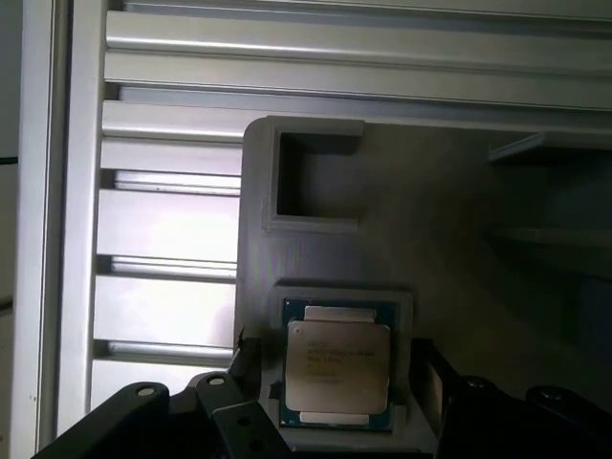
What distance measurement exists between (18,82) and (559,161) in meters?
0.240

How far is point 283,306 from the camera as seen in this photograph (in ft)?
0.512

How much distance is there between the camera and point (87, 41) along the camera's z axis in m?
0.169

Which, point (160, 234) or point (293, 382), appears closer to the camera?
point (293, 382)

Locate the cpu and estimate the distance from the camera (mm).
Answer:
(339, 367), 153 mm

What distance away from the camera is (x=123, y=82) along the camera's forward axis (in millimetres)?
170

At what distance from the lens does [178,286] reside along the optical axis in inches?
6.86

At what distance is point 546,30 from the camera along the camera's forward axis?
0.170m

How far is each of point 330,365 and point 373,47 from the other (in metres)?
0.140

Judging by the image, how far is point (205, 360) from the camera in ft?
0.577

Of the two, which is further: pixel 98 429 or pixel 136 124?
pixel 136 124

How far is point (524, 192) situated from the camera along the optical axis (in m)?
0.164

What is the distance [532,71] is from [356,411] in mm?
169

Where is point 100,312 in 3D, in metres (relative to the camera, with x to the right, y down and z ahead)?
(-0.096, 0.036, 0.174)

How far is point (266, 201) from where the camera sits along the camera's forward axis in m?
0.130

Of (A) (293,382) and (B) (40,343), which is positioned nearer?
(A) (293,382)

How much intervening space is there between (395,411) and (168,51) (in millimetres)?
188

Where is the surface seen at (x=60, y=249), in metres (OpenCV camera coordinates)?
(-0.116, 0.007, 0.176)
